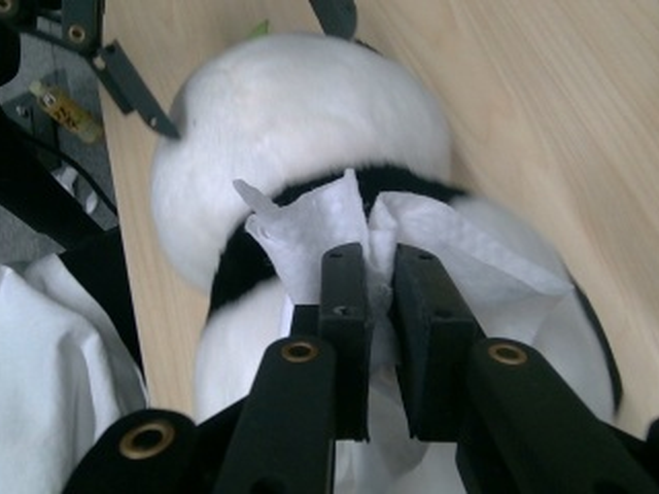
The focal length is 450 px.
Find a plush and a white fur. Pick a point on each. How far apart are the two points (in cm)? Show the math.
Plush: at (303, 169), depth ≈ 15.4 cm
White fur: at (299, 108), depth ≈ 16.1 cm
Gap across the image ≈ 2.4 cm
Depth gap = 16.1 − 15.4 = 0.7 cm
Straight-line distance = √(gap across the image² + depth gap²) = √(2.4² + 0.7²) = 2.5 cm
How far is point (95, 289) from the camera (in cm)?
37.3
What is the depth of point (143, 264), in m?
0.285
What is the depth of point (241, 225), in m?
0.156
